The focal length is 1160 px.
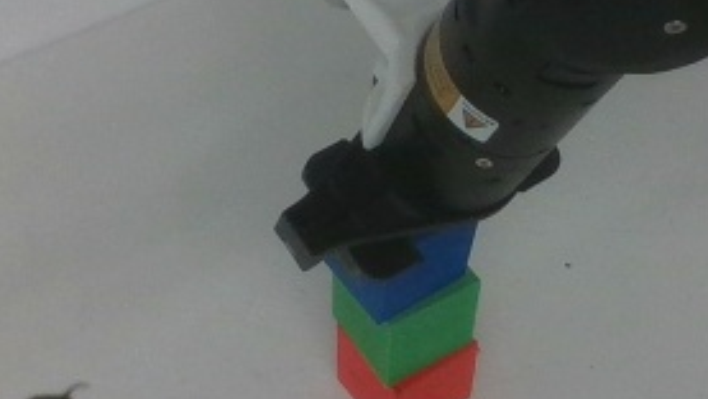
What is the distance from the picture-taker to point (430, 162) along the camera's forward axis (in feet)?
1.29

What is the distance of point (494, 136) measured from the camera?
362 mm

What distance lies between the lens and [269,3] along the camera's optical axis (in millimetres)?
821

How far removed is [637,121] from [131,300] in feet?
1.10

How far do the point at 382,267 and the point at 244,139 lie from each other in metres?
0.28

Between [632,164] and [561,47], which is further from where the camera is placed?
[632,164]

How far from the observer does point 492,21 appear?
1.041 ft

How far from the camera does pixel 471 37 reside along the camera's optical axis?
33.1 centimetres

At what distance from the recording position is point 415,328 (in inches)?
20.51

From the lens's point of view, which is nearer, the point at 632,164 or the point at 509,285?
the point at 509,285

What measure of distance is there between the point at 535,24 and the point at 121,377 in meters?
0.39

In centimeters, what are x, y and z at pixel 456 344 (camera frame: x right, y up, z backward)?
(4.9, -7.0, -55.7)

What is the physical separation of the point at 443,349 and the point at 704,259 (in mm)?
196

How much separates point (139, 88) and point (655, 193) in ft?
1.11

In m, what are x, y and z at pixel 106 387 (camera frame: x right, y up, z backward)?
(-0.129, -0.098, -0.614)

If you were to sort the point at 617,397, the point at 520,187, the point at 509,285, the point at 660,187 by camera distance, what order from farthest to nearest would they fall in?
the point at 660,187
the point at 509,285
the point at 617,397
the point at 520,187

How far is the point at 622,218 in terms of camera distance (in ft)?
2.24

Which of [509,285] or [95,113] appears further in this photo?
[95,113]

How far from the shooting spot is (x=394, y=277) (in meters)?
0.49

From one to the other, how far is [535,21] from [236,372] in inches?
14.39

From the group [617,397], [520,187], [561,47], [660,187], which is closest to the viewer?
[561,47]

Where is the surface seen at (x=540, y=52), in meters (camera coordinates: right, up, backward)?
(0.051, 0.040, -0.311)

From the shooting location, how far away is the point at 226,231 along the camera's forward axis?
68.4 centimetres
